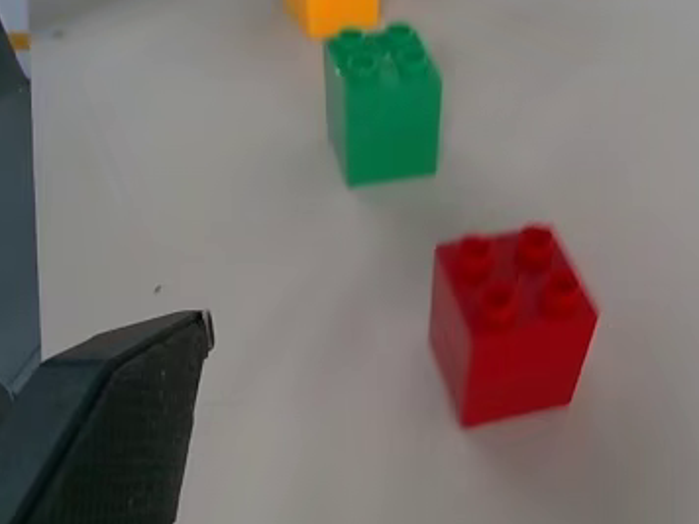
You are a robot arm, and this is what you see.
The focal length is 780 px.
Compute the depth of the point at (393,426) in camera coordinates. Roughly 8.1 in from the viewpoint.
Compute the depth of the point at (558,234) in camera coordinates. Roughly 10.0 in from the viewpoint.
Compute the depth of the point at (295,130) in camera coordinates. Roughly 11.7 in from the viewpoint.
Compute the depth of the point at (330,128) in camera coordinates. Roughly 11.2 in from the viewpoint.
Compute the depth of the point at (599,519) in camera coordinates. Roughly 7.2 in from the viewpoint.
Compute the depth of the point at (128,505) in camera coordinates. Roughly 3.0 in from the viewpoint.
